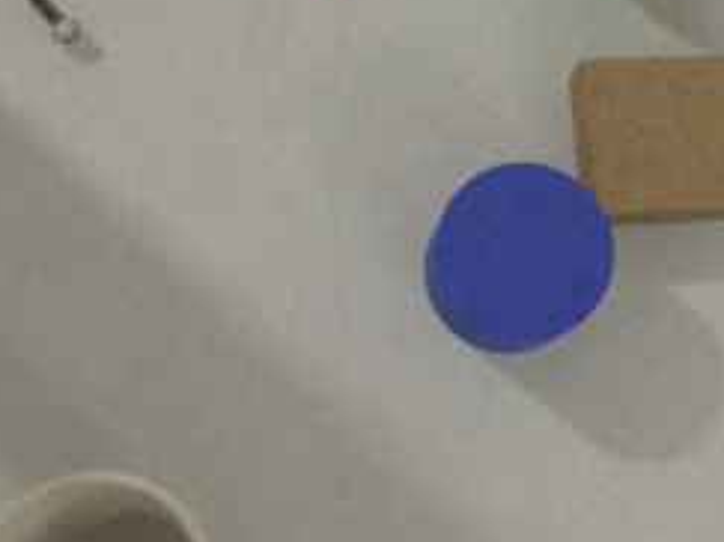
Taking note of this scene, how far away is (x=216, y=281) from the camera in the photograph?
0.46 meters

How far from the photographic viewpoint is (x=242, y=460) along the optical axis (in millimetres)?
448

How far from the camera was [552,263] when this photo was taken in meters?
0.42

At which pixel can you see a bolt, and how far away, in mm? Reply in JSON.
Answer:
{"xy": [49, 13], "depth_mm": 464}

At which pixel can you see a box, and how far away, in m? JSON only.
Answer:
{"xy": [671, 138], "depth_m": 0.448}

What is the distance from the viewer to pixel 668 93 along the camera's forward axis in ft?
1.48

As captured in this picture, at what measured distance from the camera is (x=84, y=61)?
0.47 metres

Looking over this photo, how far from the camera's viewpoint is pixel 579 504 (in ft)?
1.48

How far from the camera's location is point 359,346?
0.46 meters

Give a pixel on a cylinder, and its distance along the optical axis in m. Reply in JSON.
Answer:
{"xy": [519, 257], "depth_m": 0.420}
